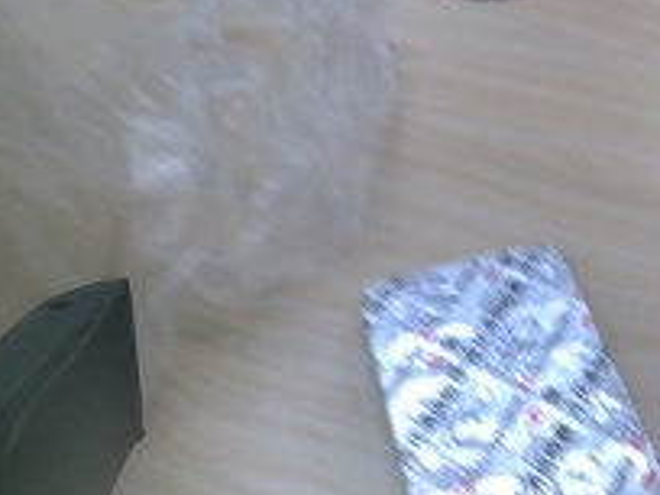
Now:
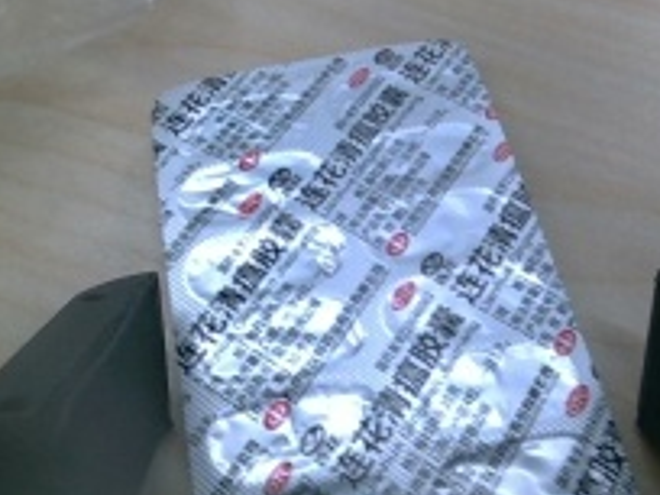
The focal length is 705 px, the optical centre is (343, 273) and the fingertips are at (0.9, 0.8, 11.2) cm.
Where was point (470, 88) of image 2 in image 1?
[562, 278]
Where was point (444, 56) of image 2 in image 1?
[543, 257]
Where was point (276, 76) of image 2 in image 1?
[435, 273]
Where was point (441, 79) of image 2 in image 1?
[543, 273]
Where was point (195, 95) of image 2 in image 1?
[386, 288]
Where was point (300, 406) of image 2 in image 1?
[478, 485]
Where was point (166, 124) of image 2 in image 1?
[371, 309]
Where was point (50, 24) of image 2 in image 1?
[293, 247]
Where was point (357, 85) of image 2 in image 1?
[490, 280]
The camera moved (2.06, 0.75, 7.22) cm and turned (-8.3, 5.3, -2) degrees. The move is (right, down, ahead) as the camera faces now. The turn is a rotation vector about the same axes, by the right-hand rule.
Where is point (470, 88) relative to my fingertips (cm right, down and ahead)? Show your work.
Same point in image 1: (562, 278)
Lens distortion: small
With the camera's turn undone = (562, 278) rotated by (8.3, -5.3, 2) degrees = (495, 183)
Parallax in y = 183 - 88 = 95 px
Pixels from centre = 183 - 273 = -90 px
Depth = (focal length * move down - pixels from centre * move ahead) / parallax = (705 * 0.75 - (-90) * 7.22) / 95 = (528.75 - (-649.8)) / 95 = 1178.55 / 95 = 12.4 cm
Right of the camera = (x - centre x) * depth / focal length = (470 - 343) * 12.4 / 705 = 2.2 cm
Down from the camera = (y - centre y) * depth / focal length = (88 - 273) * 12.4 / 705 = -3.3 cm
Offset = (right, down, depth) - fingertips = (2.2, -3.3, 12.4) - (0.9, 0.8, 11.2) = (1.3, -4.1, 1.2) cm
Between the fingers? no
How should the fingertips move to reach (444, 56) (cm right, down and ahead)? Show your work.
Same point in image 1: (543, 257)
Lens distortion: small
With the camera's turn undone = (543, 257) rotated by (8.3, -5.3, 2) degrees = (478, 161)
Parallax in y = 161 - 56 = 105 px
Pixels from centre = 161 - 273 = -112 px
Depth = (focal length * move down - pixels from centre * move ahead) / parallax = (705 * 0.75 - (-112) * 7.22) / 105 = (528.75 - (-808.64)) / 105 = 1337.39 / 105 = 12.7 cm
Right of the camera = (x - centre x) * depth / focal length = (444 - 343) * 12.7 / 705 = 1.8 cm
Down from the camera = (y - centre y) * depth / focal length = (56 - 273) * 12.7 / 705 = -3.9 cm
Offset = (right, down, depth) - fingertips = (1.8, -3.9, 12.7) - (0.9, 0.8, 11.2) = (0.9, -4.7, 1.5) cm
Between the fingers? no
